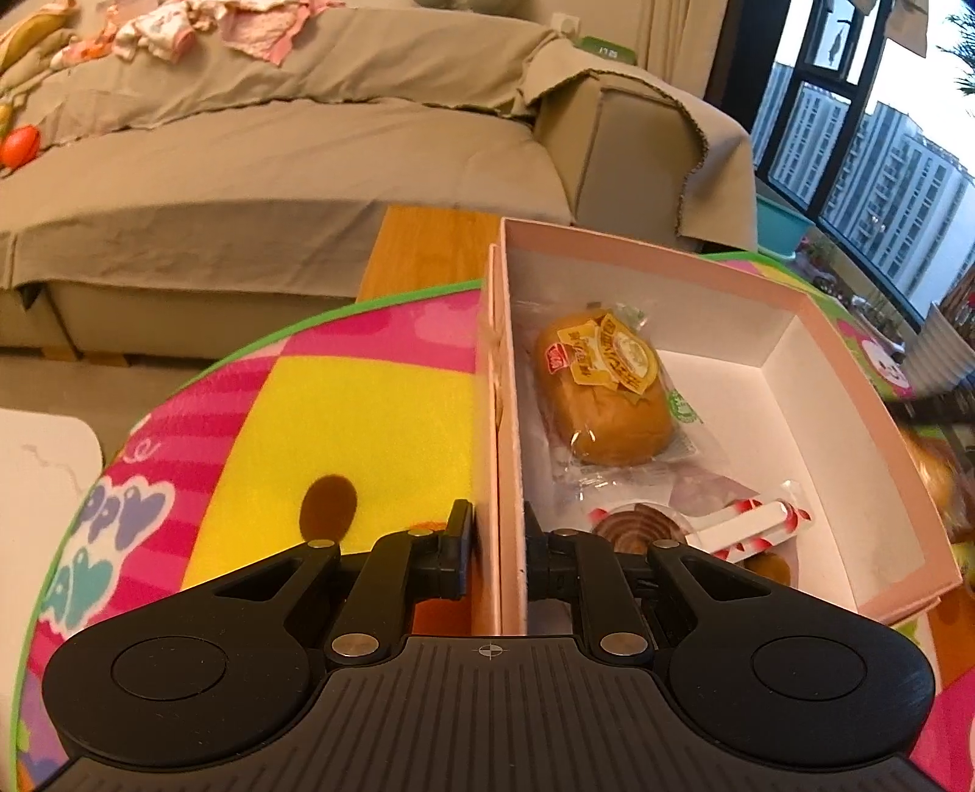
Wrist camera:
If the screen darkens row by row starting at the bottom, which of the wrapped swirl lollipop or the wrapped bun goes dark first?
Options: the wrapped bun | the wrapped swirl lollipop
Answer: the wrapped swirl lollipop
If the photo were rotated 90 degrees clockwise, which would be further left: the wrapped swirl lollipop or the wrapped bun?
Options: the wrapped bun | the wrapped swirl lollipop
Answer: the wrapped swirl lollipop
